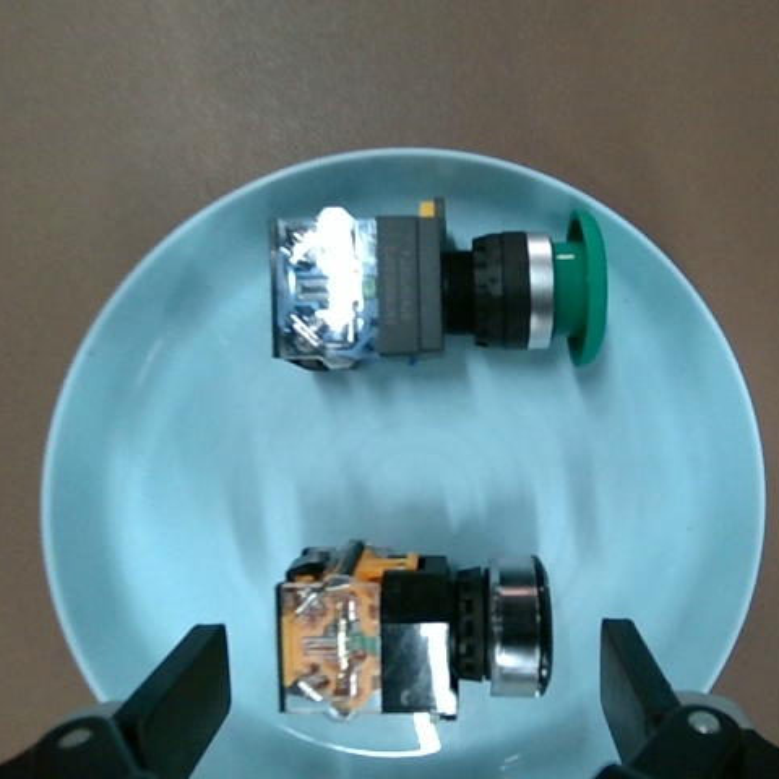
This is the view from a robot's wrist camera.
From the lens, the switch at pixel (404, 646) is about 150 mm away.
